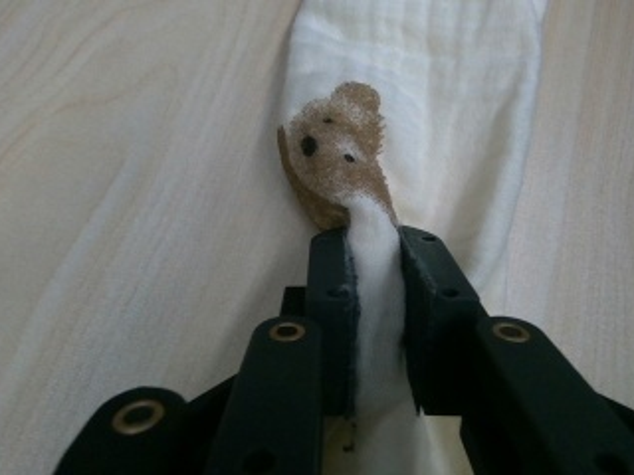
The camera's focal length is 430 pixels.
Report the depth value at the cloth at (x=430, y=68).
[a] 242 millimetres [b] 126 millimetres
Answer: [b]
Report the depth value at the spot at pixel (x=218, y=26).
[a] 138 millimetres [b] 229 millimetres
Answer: [a]
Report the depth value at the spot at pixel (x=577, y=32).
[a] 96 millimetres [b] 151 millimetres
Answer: [b]
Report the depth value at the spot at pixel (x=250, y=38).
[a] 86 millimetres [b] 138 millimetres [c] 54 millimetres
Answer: [b]
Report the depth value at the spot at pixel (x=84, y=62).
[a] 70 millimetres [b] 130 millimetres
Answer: [b]
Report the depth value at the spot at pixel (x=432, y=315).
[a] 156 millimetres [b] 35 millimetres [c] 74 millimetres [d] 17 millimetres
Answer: [c]
